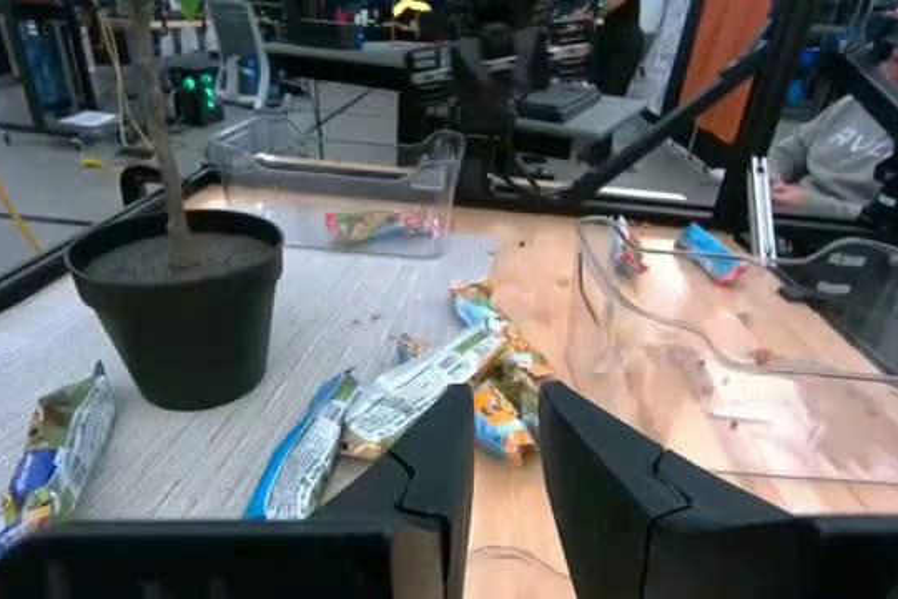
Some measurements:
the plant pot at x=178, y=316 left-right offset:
16.0 cm left
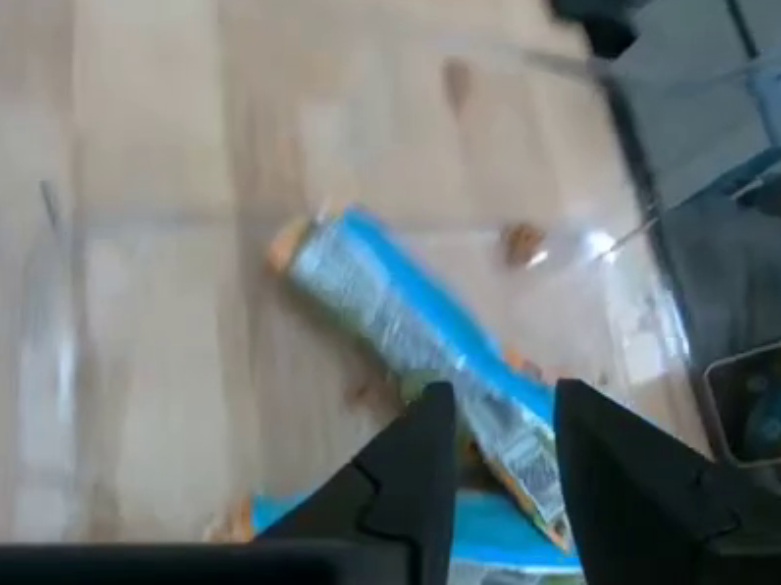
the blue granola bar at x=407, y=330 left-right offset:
2.1 cm left
